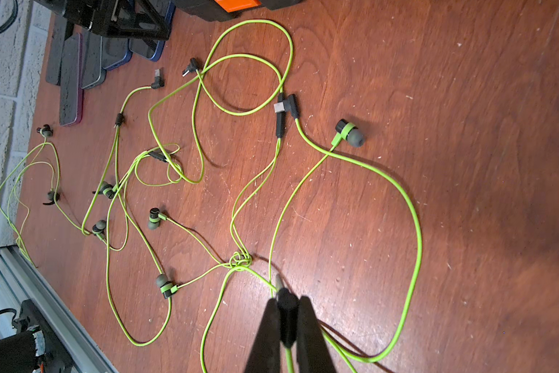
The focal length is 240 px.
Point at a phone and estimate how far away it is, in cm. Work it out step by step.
Position in the image: (71, 91)
Opposite edges: (70, 125), (73, 35)
Size in the image = sqrt((73 - 70)^2 + (125 - 35)^2) = 90 px
Real size: about 14.4 cm
Depth = focal length * real size / size in the image = 240 * 14.4 / 90 = 38.4 cm
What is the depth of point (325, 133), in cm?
19.1
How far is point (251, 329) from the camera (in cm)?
21.2
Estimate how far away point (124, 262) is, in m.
0.310
